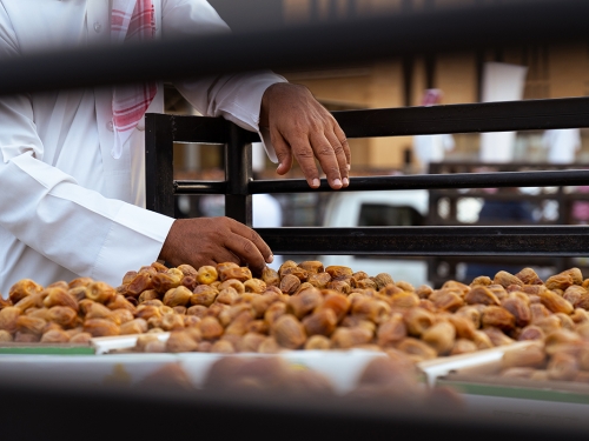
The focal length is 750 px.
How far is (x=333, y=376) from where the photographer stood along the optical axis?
0.60 m

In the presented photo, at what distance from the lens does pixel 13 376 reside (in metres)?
0.64

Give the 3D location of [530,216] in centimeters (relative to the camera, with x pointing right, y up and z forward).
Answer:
(190, 3, 608)

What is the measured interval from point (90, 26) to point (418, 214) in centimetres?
495

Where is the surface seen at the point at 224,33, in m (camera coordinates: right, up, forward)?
(-0.06, 0.15, 0.59)

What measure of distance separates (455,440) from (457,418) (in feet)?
0.06

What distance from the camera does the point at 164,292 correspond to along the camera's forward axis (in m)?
1.09

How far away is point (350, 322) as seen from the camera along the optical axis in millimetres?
704

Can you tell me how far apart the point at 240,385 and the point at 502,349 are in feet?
0.85

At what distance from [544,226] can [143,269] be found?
808mm

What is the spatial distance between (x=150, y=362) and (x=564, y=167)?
5.21m

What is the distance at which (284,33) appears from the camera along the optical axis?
554 mm

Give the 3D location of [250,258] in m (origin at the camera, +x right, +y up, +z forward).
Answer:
(-0.08, -0.07, 1.37)

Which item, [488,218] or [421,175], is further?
[488,218]

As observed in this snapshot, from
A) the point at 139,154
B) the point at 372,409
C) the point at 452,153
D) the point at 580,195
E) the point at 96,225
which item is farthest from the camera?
the point at 452,153

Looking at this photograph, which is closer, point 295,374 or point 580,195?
point 295,374

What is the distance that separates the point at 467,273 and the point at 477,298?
5.27 metres

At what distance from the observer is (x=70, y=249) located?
1.47 metres

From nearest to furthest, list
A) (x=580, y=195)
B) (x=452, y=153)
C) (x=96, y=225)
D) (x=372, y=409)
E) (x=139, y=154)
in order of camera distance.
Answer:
(x=372, y=409) → (x=96, y=225) → (x=139, y=154) → (x=580, y=195) → (x=452, y=153)

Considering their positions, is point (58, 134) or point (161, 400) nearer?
point (161, 400)

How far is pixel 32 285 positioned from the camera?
3.25 feet

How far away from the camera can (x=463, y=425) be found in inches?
19.3

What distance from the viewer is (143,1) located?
65.2 inches
